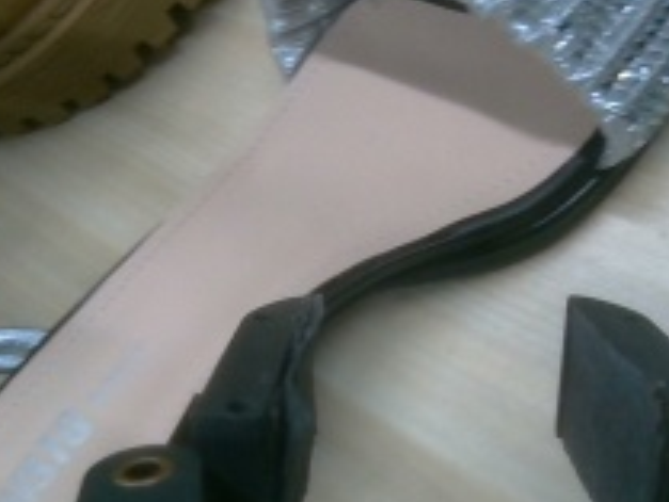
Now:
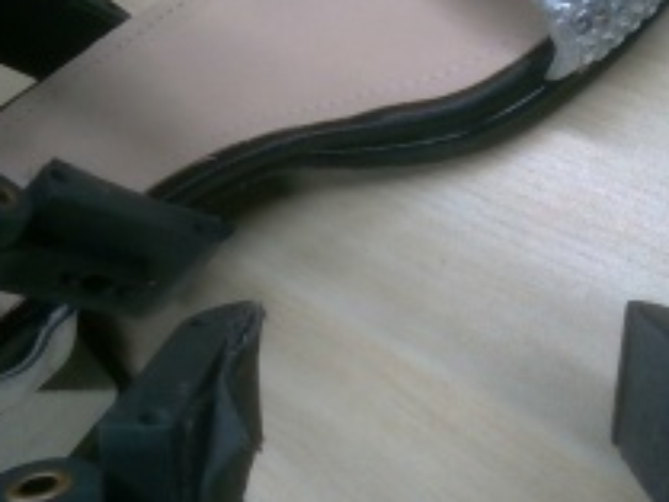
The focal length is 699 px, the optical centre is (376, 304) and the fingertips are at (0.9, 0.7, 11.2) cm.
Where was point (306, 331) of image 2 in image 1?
[360, 433]
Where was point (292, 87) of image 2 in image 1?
[376, 213]
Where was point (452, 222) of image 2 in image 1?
[491, 330]
